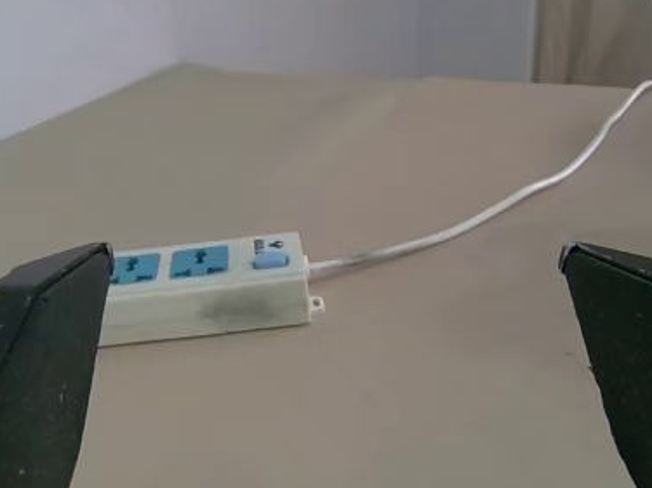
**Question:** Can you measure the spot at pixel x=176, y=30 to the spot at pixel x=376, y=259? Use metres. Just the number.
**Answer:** 0.620

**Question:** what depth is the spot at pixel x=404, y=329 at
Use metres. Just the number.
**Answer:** 0.362

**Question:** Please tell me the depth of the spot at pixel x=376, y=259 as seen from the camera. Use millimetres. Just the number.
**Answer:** 423

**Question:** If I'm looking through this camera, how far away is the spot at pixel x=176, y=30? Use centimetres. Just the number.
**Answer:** 91.2

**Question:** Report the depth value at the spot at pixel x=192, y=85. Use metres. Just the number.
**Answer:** 0.842

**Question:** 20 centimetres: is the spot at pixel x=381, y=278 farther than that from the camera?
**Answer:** Yes

